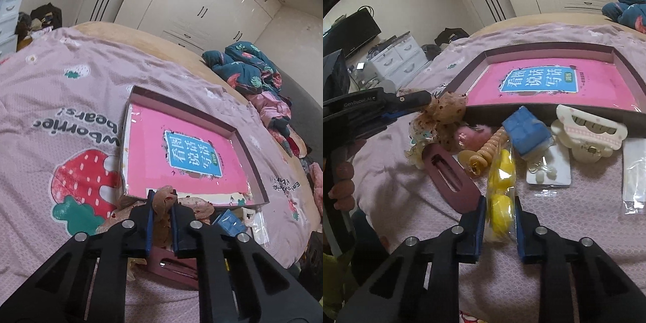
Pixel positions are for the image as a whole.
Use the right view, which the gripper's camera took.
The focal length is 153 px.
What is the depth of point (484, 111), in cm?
16.9
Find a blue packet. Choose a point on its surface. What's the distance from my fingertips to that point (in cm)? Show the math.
Where the fingertips would meet: pixel (499, 205), depth ≈ 12.9 cm
Blue packet: pixel (526, 131), depth ≈ 12.1 cm
Ahead = object depth - fingertip depth = 12.1 - 12.9 = -0.8 cm
Right of the fingertips ≈ 2.2 cm
Down from the fingertips ≈ -6.2 cm
Total distance = √(ahead² + right² + down²) = √((-0.8)² + 2.2² + (-6.2)²) = 6.6 cm
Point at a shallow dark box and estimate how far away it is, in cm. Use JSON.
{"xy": [542, 110], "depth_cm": 13.9}
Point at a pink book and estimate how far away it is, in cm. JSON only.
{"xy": [550, 84], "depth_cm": 20.2}
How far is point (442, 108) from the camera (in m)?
0.158
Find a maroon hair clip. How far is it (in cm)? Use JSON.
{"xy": [450, 174], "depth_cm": 15.5}
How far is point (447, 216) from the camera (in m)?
0.143
